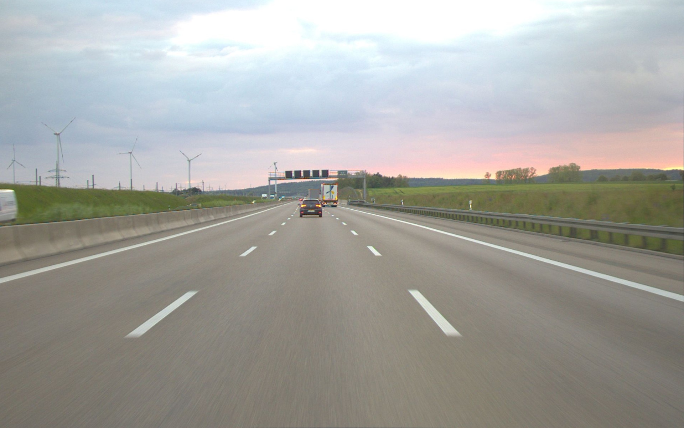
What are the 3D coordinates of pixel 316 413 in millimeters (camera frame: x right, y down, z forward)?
(-161, 1429, 8625)

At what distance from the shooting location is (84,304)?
55.1 feet

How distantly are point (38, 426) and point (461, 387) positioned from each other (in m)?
3.50

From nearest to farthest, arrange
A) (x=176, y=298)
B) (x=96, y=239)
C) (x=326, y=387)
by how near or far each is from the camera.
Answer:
1. (x=326, y=387)
2. (x=176, y=298)
3. (x=96, y=239)

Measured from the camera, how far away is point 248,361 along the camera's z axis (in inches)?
441

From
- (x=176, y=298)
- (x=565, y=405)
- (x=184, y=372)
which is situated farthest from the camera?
(x=176, y=298)

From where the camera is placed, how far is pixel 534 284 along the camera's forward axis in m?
21.2

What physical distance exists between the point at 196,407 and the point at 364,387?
5.30 ft

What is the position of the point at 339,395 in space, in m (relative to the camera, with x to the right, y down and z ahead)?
(0.00, 1.42, 9.43)

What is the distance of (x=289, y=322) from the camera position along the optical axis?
14.7 meters

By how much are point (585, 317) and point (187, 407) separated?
802 centimetres

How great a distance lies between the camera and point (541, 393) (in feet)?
31.3

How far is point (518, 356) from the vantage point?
38.8ft

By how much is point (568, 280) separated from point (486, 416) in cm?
1418

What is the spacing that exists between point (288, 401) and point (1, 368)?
304 cm

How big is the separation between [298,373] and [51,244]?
2060 centimetres

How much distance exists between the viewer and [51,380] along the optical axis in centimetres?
1004

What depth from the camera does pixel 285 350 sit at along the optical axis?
12036 mm

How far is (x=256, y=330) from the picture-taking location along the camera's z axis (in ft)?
45.1

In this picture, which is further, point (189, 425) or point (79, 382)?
point (79, 382)

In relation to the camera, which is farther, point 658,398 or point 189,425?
point 658,398

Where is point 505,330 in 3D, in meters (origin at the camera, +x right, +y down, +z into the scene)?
(1.91, 1.38, 14.07)
